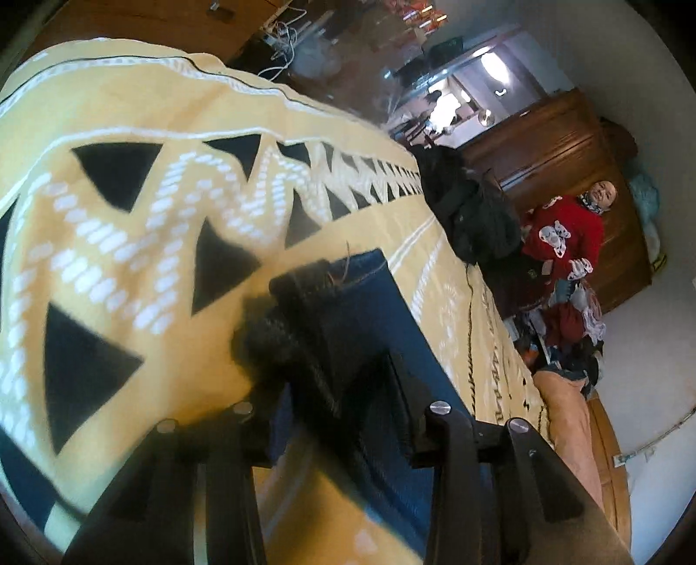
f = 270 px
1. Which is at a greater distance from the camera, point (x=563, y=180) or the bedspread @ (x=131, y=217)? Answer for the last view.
point (x=563, y=180)
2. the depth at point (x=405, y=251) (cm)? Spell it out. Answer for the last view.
thirty-five centimetres
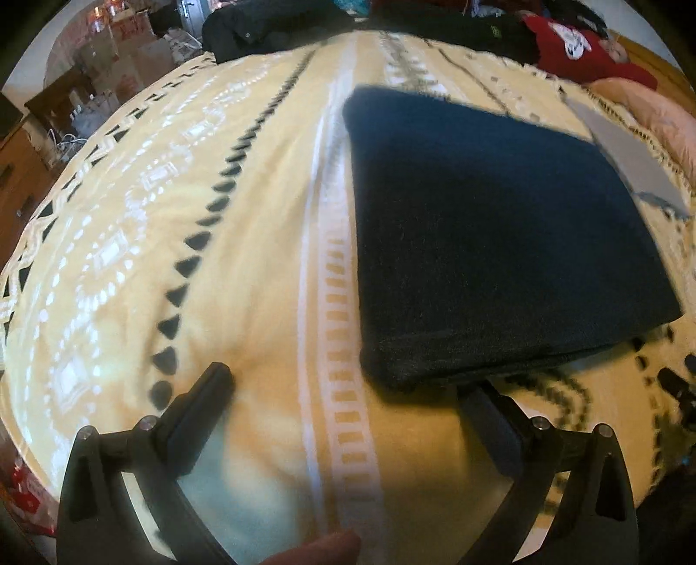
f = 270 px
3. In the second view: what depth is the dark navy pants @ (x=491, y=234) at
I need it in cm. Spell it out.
twelve centimetres
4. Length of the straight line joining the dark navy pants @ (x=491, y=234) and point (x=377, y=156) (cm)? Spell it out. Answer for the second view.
nine centimetres
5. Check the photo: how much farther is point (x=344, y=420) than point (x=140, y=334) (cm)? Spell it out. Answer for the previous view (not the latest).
four centimetres
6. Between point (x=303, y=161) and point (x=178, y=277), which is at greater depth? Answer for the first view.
point (x=303, y=161)
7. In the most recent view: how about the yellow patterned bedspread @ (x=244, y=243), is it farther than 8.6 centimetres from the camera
yes
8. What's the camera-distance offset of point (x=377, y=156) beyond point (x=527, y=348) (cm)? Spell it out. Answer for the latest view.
six centimetres
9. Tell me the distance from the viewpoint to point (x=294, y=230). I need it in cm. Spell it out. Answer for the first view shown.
sixteen centimetres
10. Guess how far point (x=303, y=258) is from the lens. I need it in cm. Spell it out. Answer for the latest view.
fourteen centimetres
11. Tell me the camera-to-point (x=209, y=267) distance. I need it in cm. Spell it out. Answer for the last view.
fourteen centimetres
